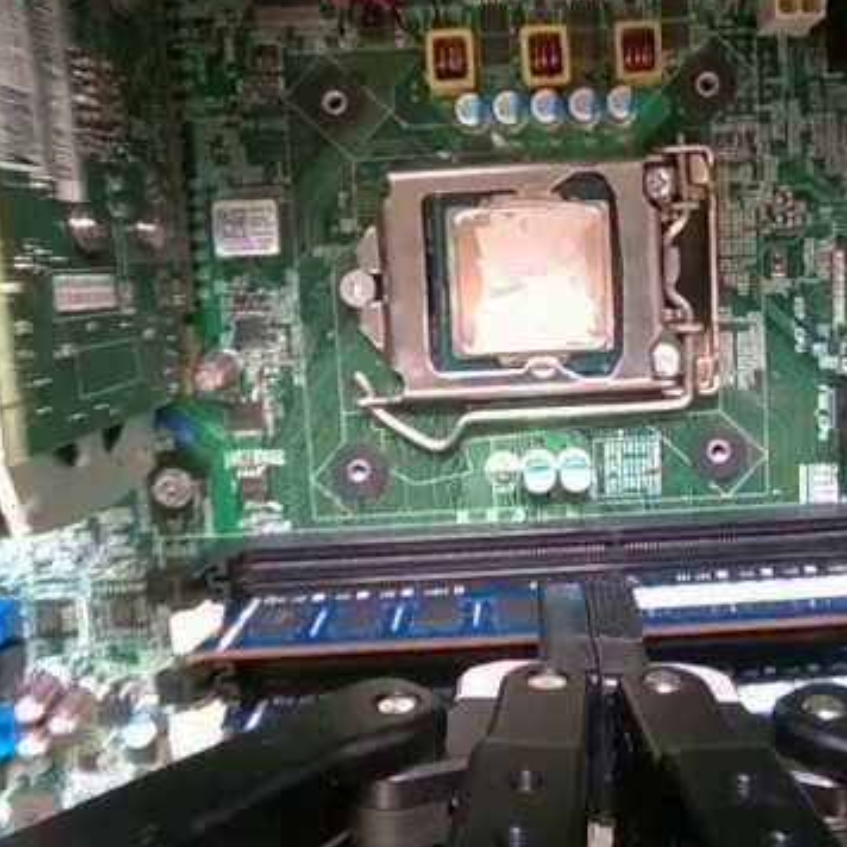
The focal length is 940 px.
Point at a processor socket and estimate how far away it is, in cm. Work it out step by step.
Pixel: (526, 279)
Opposite edges: (358, 316), (718, 283)
Size in the image = √((718 − 358)² + (316 − 283)²) = 362 px
True size ≈ 7.4 cm
Depth = focal length × true size ÷ size in the image = 940 × 7.4 ÷ 362 = 19.2 cm
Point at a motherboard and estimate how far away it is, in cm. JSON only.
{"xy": [422, 162], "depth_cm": 19.0}
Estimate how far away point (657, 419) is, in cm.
19.6
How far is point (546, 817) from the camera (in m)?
0.085
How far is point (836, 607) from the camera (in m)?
0.177
